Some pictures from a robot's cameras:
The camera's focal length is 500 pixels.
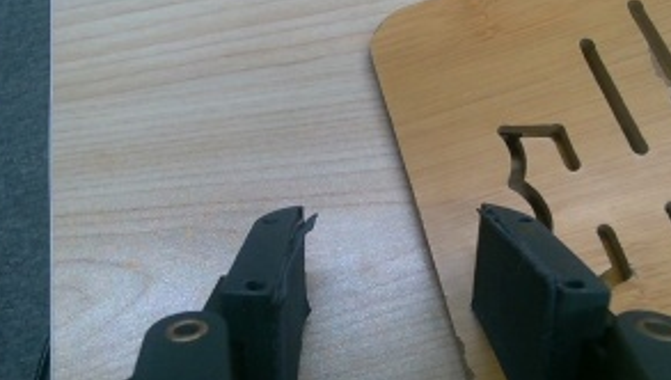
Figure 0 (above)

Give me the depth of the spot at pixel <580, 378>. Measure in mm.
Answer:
69 millimeters
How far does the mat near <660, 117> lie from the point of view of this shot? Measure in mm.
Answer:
110 millimeters
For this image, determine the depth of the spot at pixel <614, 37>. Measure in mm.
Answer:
128 millimeters
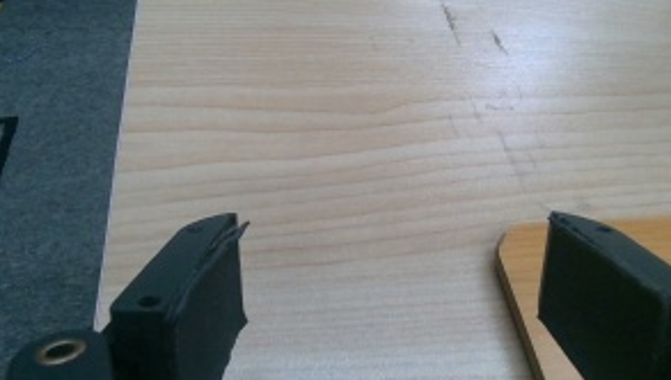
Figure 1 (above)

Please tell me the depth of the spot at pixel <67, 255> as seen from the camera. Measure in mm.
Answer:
829 millimeters
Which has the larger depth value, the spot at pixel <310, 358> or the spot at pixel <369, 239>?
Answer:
The spot at pixel <369, 239>
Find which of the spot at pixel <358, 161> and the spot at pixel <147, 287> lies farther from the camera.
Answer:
The spot at pixel <358, 161>
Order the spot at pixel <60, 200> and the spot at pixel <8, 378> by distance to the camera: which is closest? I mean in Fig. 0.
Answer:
The spot at pixel <60, 200>
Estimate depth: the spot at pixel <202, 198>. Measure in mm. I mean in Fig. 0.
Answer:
126 millimeters
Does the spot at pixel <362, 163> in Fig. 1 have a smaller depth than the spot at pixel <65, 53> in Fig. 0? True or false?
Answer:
False
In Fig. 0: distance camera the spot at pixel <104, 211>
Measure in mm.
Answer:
123 millimeters
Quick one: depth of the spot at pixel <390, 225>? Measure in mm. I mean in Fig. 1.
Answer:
168 millimeters
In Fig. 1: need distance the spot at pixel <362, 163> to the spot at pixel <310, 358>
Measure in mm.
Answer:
76 millimeters
